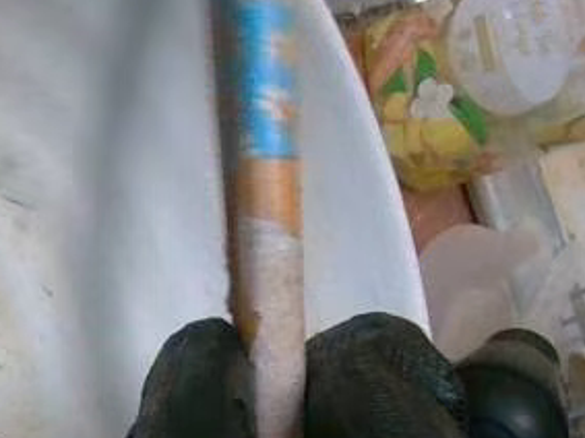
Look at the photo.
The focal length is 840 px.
**Question:** Which would the camera see as farther away: the spot at pixel (559, 230) or the blue-patterned stick at (247, 38)? Tell me briefly.
**Answer:** It's the spot at pixel (559, 230).

**Question:** Which would the camera see as farther away: the spot at pixel (238, 143) or the spot at pixel (495, 184)? Tell me briefly.
**Answer:** It's the spot at pixel (495, 184).

**Question:** Which would the camera see as farther away: the spot at pixel (555, 127) or the spot at pixel (393, 358)? Tell me briefly.
**Answer:** It's the spot at pixel (555, 127).

**Question:** Which would the camera see as farther away: the spot at pixel (377, 141) or the spot at pixel (552, 94)? Tell me briefly.
**Answer:** It's the spot at pixel (552, 94).

**Question:** Tell me the distance between the blue-patterned stick at (247, 38) and the spot at pixel (495, 184). I need it in centimetres. Tell me briefly.
**Answer:** Close to 36.9 cm.

**Question:** Now find how far the spot at pixel (555, 127) is from the spot at pixel (393, 358). I need it in centimetres. Tell me briefly.
**Answer:** roughly 28.0 cm

**Question:** how far is the spot at pixel (238, 143) from the spot at pixel (377, 141) in real life
I need it in centimetres. Tell me briefly.
**Answer:** My estimate is 5.7 cm.

